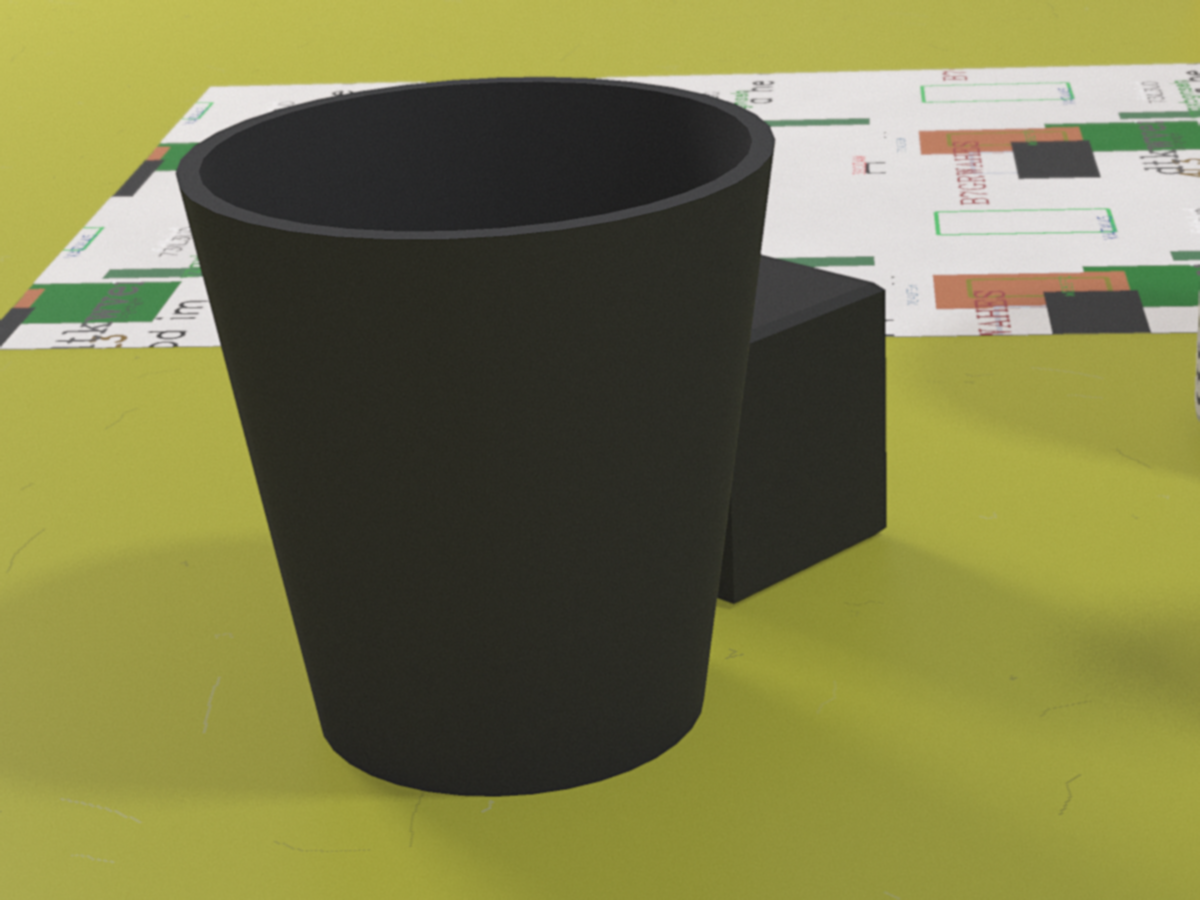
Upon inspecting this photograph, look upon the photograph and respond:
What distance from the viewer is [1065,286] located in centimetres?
52.6

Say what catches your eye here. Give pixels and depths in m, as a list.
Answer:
- cup [491,407]: 0.315 m

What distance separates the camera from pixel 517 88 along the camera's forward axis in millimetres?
373

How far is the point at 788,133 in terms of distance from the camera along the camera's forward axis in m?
0.64

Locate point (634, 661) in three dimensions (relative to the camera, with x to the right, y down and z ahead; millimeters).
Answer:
(4, 27, 341)

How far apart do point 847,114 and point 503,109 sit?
0.30m

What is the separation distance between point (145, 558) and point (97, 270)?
0.517 ft

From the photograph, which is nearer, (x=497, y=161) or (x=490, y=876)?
(x=490, y=876)

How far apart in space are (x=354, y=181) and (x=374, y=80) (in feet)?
1.15

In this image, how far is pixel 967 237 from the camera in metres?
0.56

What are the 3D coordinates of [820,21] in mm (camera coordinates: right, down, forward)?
(63, -123, 756)

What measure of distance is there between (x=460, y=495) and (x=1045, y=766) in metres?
0.09

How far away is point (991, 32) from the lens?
73.3 cm

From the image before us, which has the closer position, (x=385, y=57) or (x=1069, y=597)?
(x=1069, y=597)

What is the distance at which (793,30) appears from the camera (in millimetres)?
747

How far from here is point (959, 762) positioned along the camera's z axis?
1.140 ft

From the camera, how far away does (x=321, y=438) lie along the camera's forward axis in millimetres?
324

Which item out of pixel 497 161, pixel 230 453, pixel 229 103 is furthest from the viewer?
pixel 229 103
